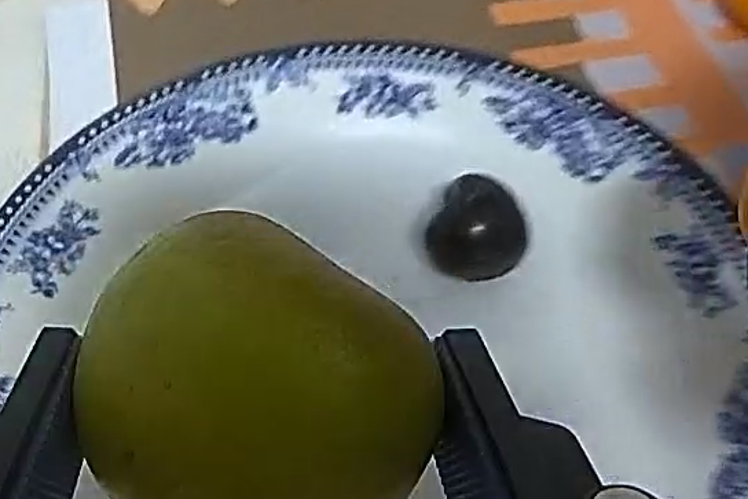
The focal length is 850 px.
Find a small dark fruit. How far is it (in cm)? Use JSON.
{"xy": [476, 231], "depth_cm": 20.0}
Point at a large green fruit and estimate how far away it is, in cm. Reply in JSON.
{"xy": [255, 399], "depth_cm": 9.5}
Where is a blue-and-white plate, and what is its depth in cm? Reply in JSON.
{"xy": [629, 330], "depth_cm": 19.6}
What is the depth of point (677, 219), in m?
0.213
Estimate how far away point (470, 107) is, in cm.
24.6
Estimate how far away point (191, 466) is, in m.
0.096
